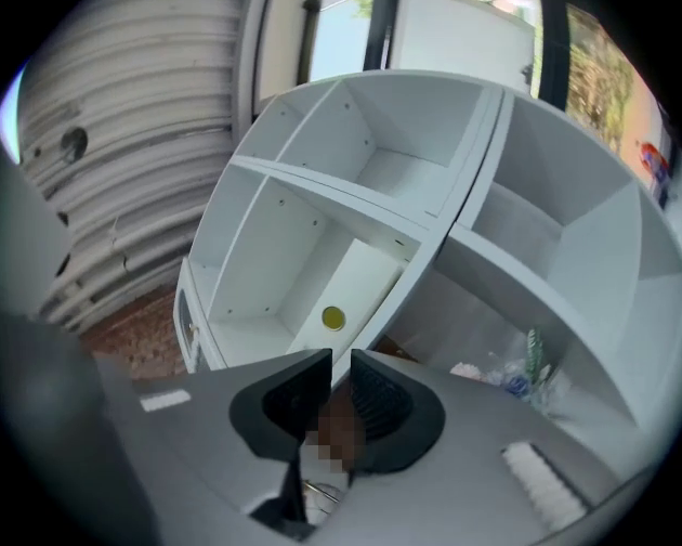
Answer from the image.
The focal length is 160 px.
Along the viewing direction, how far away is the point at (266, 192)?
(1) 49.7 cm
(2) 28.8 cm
2
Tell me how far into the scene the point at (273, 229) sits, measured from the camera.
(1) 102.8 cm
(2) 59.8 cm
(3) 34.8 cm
3
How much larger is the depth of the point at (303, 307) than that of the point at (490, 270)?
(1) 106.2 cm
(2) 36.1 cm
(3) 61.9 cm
2
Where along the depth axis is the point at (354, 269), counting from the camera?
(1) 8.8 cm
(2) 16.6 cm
2
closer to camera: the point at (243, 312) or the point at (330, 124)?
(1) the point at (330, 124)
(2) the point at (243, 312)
1
